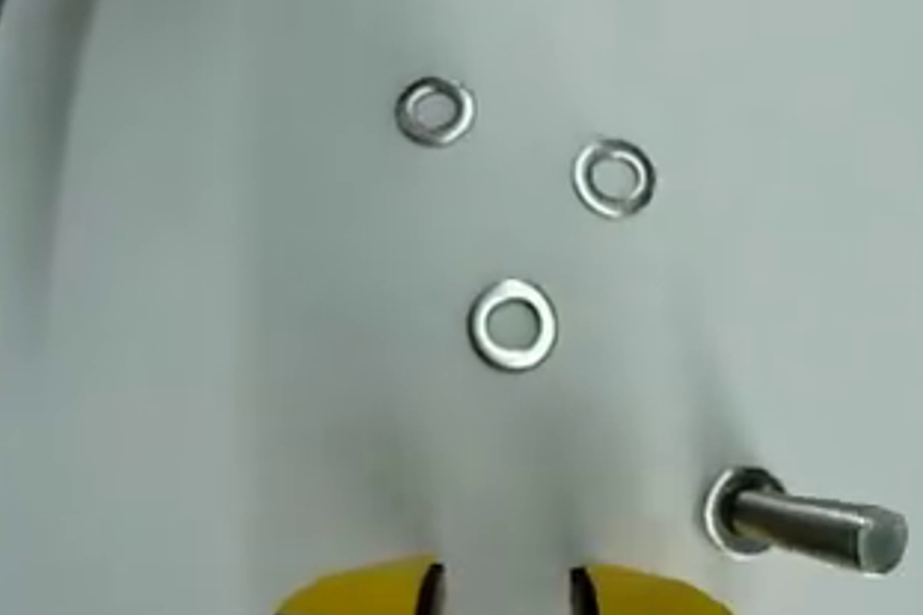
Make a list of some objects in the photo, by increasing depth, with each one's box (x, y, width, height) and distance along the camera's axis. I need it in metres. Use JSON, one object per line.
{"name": "silver metal bolt", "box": [700, 466, 208, 107], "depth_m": 0.112}
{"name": "silver metal washer", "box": [700, 466, 84, 93], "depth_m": 0.122}
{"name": "silver metal washer", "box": [469, 279, 89, 92], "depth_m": 0.138}
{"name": "silver metal washer", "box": [573, 140, 83, 80], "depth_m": 0.141}
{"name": "silver metal washer", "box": [395, 77, 80, 72], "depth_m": 0.150}

